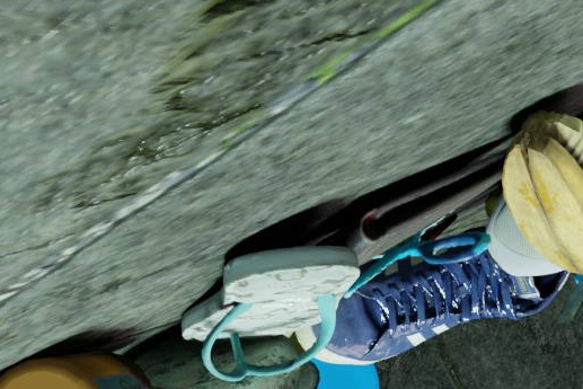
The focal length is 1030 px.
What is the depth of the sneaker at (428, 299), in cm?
87.0
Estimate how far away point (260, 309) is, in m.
0.621
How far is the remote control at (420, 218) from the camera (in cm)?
80.9
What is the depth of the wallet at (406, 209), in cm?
64.4
